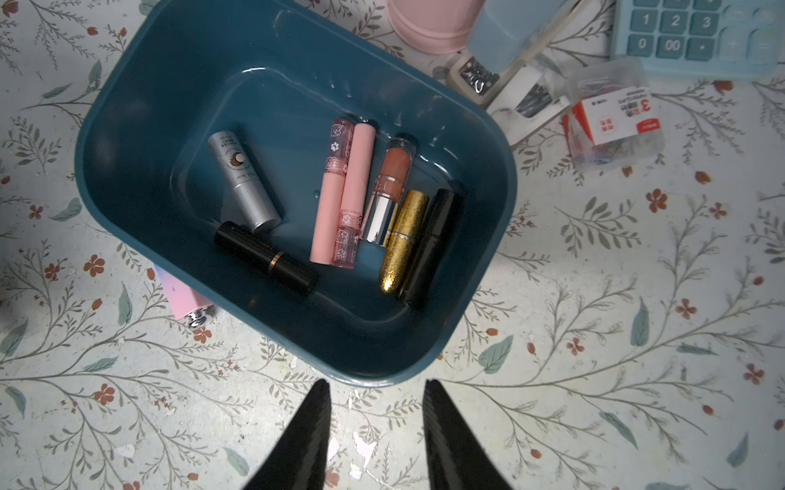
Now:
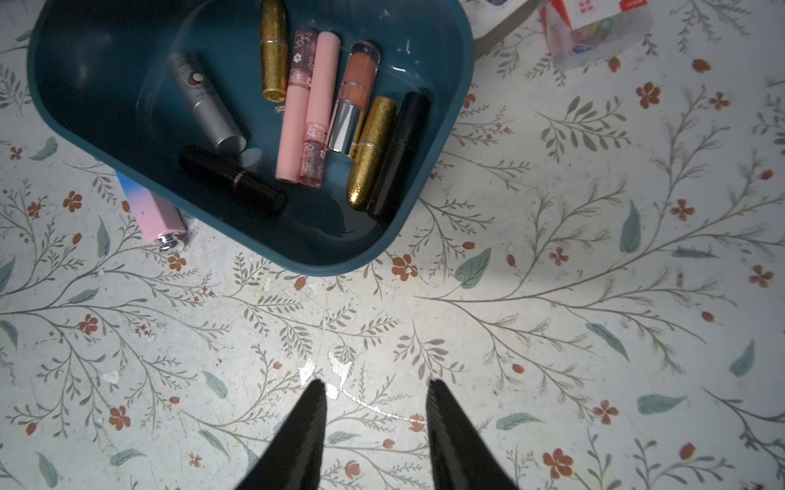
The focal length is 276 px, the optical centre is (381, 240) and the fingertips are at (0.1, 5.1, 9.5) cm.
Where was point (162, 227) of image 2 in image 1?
[192, 304]
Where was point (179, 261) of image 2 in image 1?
[204, 333]
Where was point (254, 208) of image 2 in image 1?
[287, 290]
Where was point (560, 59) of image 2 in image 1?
[580, 162]
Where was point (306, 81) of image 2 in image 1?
[342, 168]
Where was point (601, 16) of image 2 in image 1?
[620, 136]
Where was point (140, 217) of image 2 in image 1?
[169, 290]
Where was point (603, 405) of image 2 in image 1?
out of view
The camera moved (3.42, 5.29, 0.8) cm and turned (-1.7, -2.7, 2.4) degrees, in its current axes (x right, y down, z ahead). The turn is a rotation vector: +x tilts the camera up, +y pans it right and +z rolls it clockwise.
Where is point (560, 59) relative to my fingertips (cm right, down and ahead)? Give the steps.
Same point in image 1: (580, 162)
Lens distortion: small
Corrected for the turn = (580, 162) rotated by (1.7, 2.7, -2.4) degrees = (599, 141)
Disparity in y = 141 - 59 = 82 px
Pixels from centre = 141 - 240 = -99 px
Depth = (focal length · move down - pixels from centre · move ahead) / disparity = (276 · 5.29 - (-99) · 0.8) / 82 = (1460.04 - (-79.2)) / 82 = 1539.24 / 82 = 18.8 cm
Right of the camera ≈ 12.3 cm
Down from the camera ≈ -11.5 cm
Offset = (right, down, depth) - fingertips = (12.3, -11.5, 18.8) - (0.1, 5.1, 9.5) = (12.2, -16.6, 9.3) cm
Is that point where the fingertips would close? no
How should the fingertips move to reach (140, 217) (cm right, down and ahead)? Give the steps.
Same point in image 1: (169, 290)
Lens distortion: small
Corrected for the turn = (169, 290) rotated by (1.7, 2.7, -2.4) degrees = (192, 288)
Disparity in y = 288 - 217 = 71 px
Pixels from centre = 288 - 240 = 48 px
Depth = (focal length · move down - pixels from centre · move ahead) / disparity = (276 · 5.29 - 48 · 0.8) / 71 = (1460.04 - 38.4) / 71 = 1421.64 / 71 = 20.0 cm
Right of the camera = (x - centre x) · depth / focal length = (140 - 381) · 20.0 / 276 = -17.5 cm
Down from the camera = (y - centre y) · depth / focal length = (217 - 240) · 20.0 / 276 = -1.7 cm
Offset = (right, down, depth) - fingertips = (-17.5, -1.7, 20.0) - (0.1, 5.1, 9.5) = (-17.6, -6.8, 10.5) cm
Is that point where the fingertips would close? no
